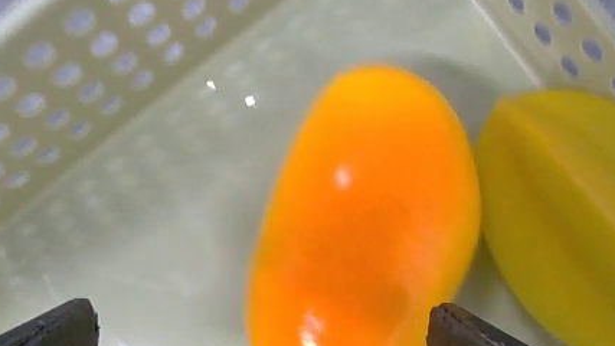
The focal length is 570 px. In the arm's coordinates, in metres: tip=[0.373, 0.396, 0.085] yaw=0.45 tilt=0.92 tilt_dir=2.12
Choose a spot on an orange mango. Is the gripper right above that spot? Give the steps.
Orange mango: at (369, 229)
Spot straight below the gripper: (283, 301)
Offset right in the image ≈ 0.026 m
Offset up in the image ≈ 0.022 m
Image right, in the arm's axes = (cos(yaw), sin(yaw)) = (cos(0.45), sin(0.45)) = (0.900, 0.435)
Image up, in the arm's axes = (-sin(yaw), cos(yaw)) = (-0.435, 0.900)
Move = offset right · image right + offset up · image up = 0.026 · (0.900, 0.435) + 0.022 · (-0.435, 0.900) = (0.014, 0.031) m
New position = tip + move = (0.373, 0.396) + (0.014, 0.031) = (0.387, 0.427) m
Distance to move = √(0.014² + 0.031²) = 0.034 m
Lined up (within 0.02 m)? 0.034 ≥ 0.02, so no
